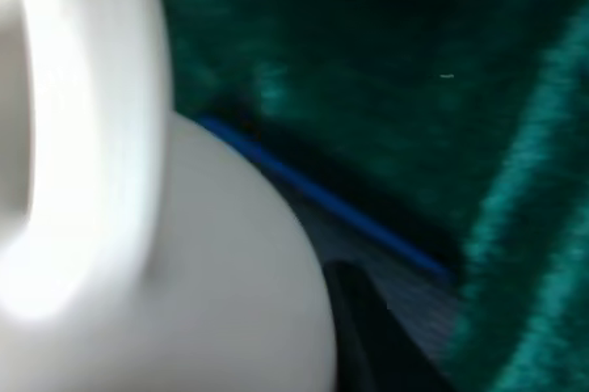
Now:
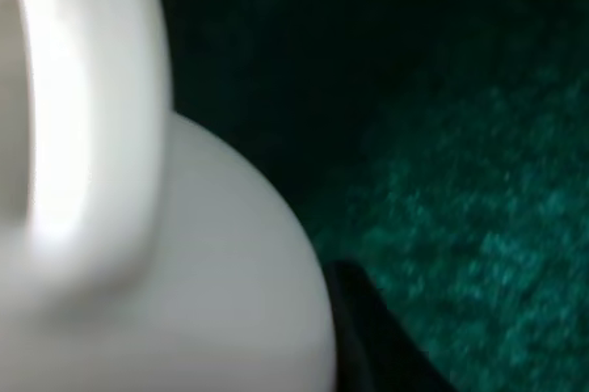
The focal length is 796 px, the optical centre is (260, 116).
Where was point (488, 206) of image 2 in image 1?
out of view
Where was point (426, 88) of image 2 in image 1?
out of view
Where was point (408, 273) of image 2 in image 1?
out of view
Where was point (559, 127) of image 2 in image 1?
out of view
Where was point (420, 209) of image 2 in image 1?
out of view
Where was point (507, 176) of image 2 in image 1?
out of view
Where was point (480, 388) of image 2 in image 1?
out of view
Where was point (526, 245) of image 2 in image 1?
out of view
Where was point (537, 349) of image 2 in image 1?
out of view
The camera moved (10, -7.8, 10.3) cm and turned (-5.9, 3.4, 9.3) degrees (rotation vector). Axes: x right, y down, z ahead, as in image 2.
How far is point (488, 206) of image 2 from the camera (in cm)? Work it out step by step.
In image 1: out of view, so can't triangulate
Depth ≈ 18.2 cm
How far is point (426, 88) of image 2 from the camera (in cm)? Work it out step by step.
In image 1: out of view, so can't triangulate
Depth ≈ 17.0 cm
